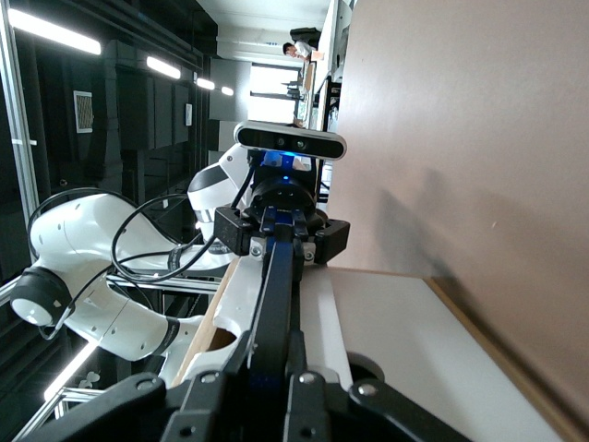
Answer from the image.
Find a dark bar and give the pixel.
275,294
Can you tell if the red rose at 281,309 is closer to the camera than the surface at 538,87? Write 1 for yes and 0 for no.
Can't see any red rose
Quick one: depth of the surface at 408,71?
513mm
